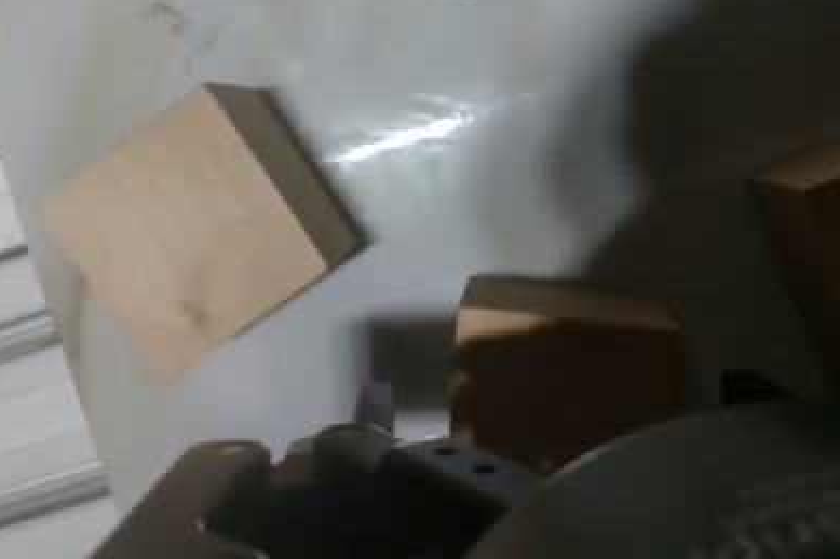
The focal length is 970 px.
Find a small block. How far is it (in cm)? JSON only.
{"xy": [568, 350], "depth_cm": 20.9}
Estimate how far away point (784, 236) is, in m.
0.235
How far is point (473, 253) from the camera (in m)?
0.260
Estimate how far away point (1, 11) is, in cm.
27.1
